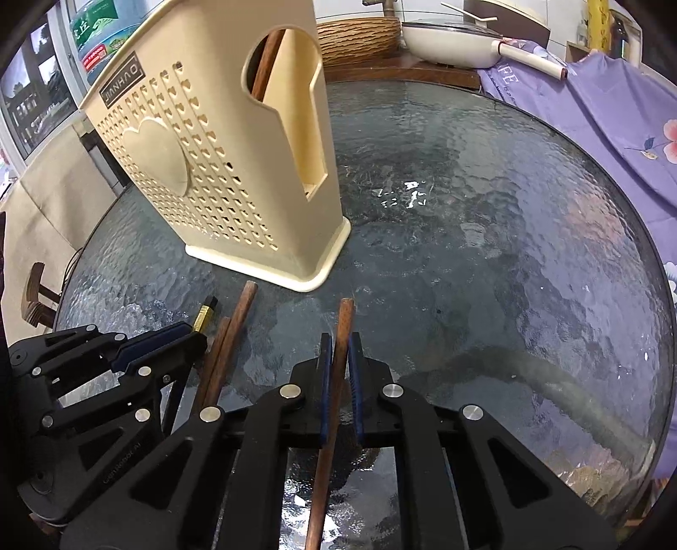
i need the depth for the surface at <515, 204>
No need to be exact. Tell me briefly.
Around 17 cm.
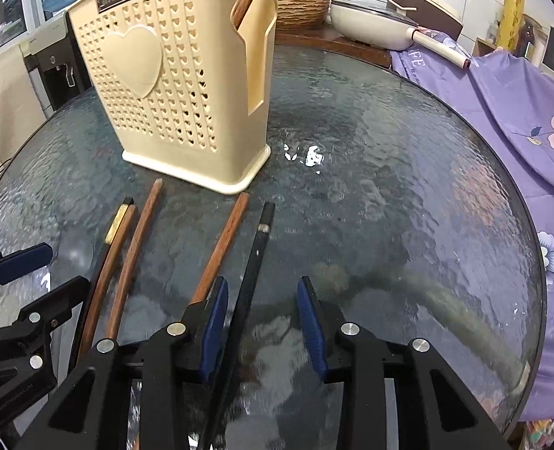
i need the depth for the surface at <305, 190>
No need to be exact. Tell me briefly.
Around 18 cm.
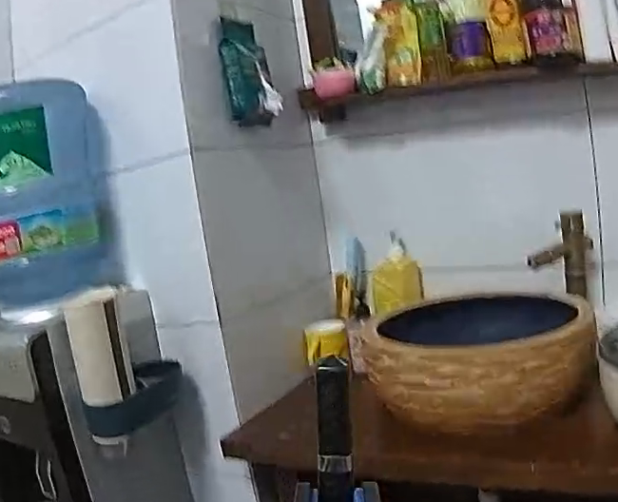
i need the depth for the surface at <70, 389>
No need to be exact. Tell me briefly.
Around 87 cm.
